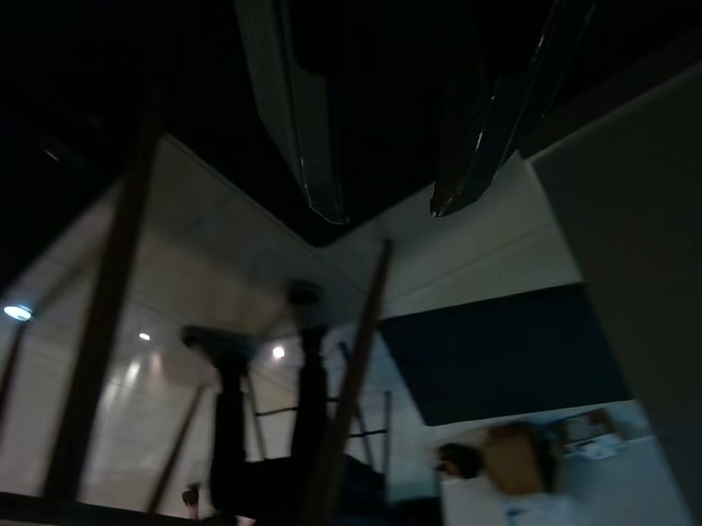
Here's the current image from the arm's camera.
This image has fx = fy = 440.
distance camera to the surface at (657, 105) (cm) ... 81.5
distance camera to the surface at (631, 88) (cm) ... 85.5
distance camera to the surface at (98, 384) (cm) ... 56.2
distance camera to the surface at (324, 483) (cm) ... 78.9
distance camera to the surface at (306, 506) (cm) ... 77.6
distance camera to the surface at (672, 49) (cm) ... 82.9
